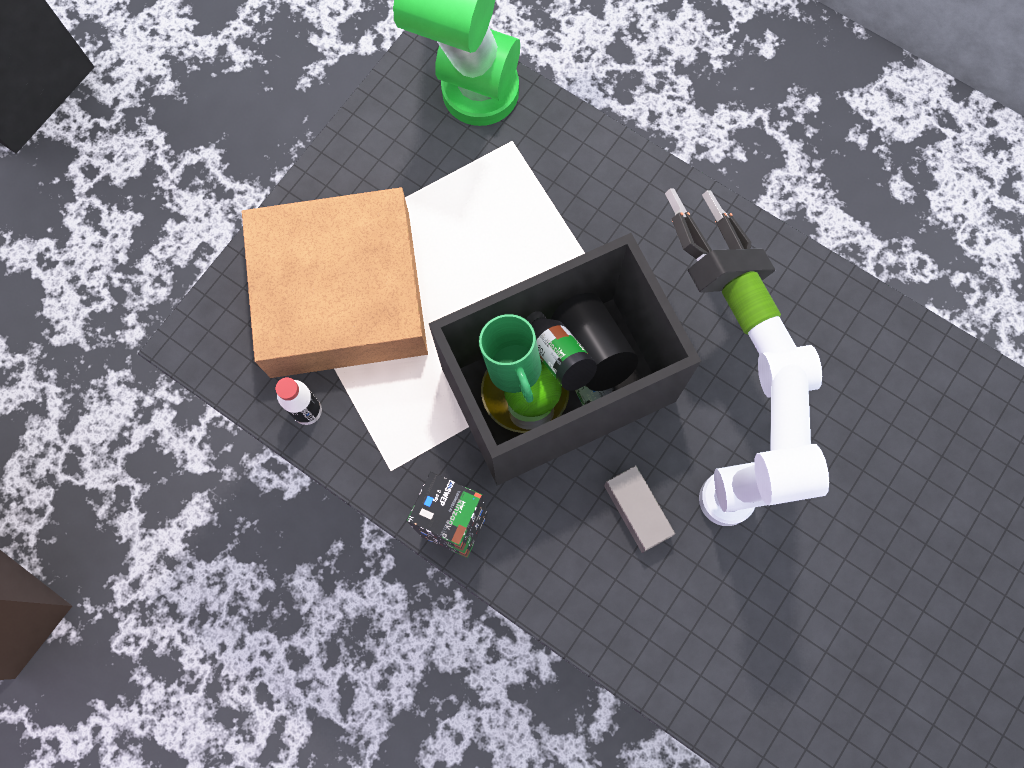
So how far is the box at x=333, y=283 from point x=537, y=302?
I'd say 0.31 meters.
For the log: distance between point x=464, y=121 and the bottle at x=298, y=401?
About 0.55 meters apart.
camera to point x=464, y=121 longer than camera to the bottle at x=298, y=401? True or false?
true
